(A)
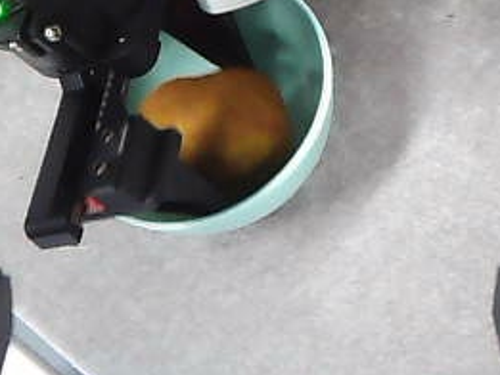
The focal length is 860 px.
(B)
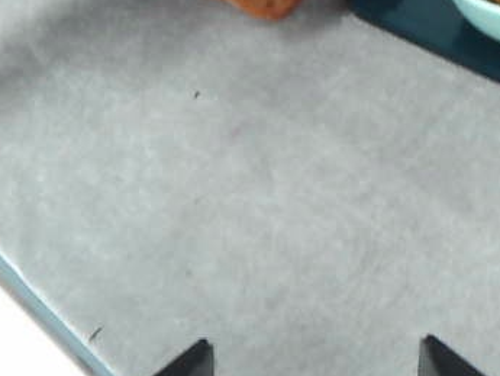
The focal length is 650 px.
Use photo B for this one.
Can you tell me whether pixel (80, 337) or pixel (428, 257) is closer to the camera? Pixel (428, 257), it seems.
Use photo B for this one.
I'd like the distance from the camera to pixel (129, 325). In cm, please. Approximately 36.1cm.
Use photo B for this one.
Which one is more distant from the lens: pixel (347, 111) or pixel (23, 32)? I think pixel (23, 32).
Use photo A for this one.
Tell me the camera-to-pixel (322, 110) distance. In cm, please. Looks like 32.7cm.
